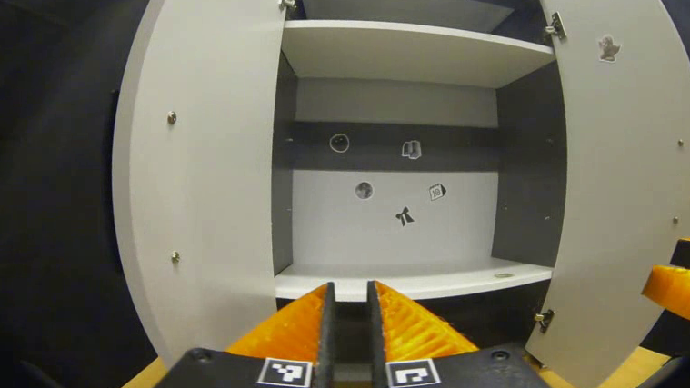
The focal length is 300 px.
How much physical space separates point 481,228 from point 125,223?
652mm

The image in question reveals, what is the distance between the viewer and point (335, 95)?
578mm

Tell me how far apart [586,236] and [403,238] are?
38.6cm

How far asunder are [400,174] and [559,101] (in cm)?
35.8

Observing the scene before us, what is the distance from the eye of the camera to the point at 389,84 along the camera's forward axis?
1.852 ft

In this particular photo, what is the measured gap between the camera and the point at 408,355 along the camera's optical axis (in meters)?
0.09

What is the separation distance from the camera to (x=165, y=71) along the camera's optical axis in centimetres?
14.3

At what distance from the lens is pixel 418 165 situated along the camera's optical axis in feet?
1.96

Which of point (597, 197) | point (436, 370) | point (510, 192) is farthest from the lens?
point (510, 192)

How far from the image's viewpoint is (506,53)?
35.7 centimetres

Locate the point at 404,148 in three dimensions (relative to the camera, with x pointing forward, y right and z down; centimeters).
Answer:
(59.1, 12.4, -10.7)

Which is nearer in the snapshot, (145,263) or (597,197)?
(145,263)

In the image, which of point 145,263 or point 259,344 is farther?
point 145,263

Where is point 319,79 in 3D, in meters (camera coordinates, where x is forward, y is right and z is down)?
(0.571, -0.057, -0.274)

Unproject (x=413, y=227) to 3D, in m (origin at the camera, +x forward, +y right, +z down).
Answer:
(0.622, 0.148, 0.086)

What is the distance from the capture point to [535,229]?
45.4cm

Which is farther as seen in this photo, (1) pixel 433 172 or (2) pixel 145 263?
(1) pixel 433 172

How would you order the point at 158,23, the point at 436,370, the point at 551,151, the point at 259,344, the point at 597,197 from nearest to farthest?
1. the point at 436,370
2. the point at 259,344
3. the point at 158,23
4. the point at 597,197
5. the point at 551,151

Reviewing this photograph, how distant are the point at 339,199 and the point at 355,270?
0.568ft

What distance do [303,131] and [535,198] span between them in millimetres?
491

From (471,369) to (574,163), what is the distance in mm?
422

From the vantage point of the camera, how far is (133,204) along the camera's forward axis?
13.6 cm

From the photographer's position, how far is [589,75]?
0.27 meters
